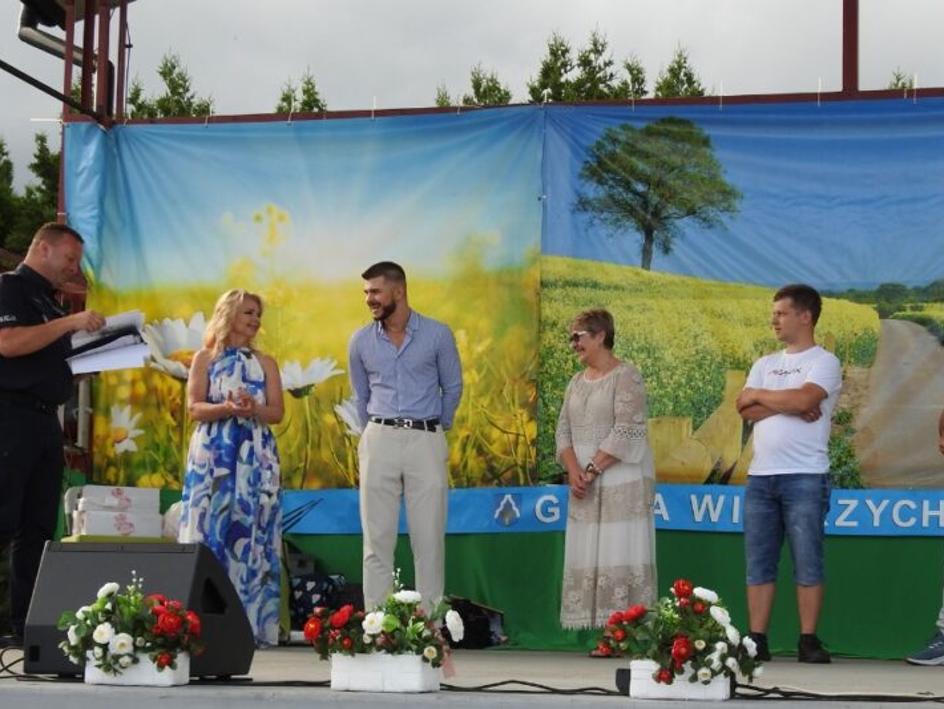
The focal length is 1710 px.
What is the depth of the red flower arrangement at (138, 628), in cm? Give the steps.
Opposite edges: (57, 626), (201, 626)
Actual size ≈ 36.9 cm
Apparent size = 201 − 57 = 144 px
Depth = focal length × actual size ÷ apparent size = 1710 × 36.9 ÷ 144 = 438.2 cm
